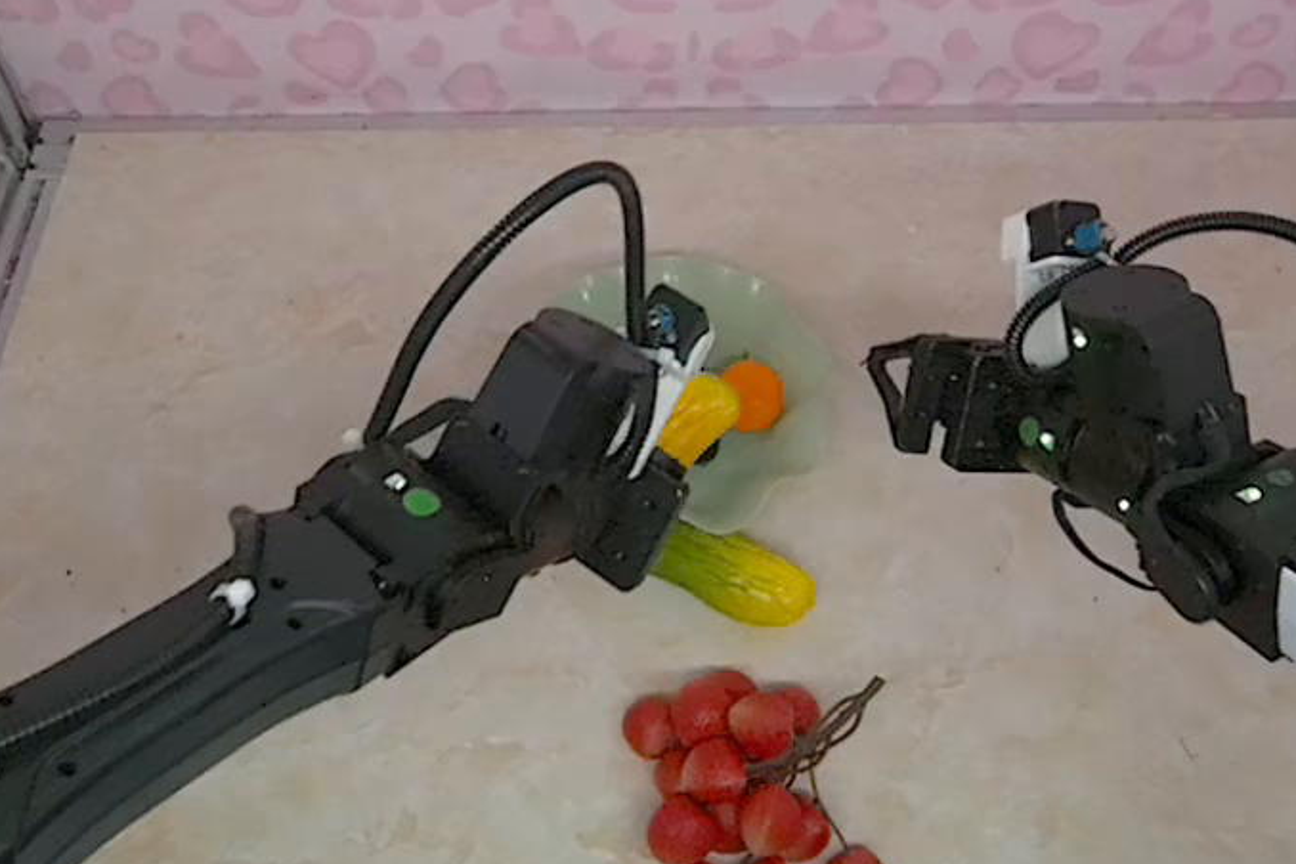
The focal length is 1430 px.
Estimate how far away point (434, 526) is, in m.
0.577
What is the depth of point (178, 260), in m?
1.154
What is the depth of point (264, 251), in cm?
115.0
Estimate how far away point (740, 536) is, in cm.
94.5
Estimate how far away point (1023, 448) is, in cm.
73.5
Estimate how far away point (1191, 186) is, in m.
1.199
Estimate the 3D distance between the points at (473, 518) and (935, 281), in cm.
62.9
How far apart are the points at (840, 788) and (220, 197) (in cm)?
68.8
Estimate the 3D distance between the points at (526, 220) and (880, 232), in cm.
61.9
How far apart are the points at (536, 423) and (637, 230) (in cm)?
11.6
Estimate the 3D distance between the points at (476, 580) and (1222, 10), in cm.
89.0
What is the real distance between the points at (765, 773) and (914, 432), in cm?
22.8
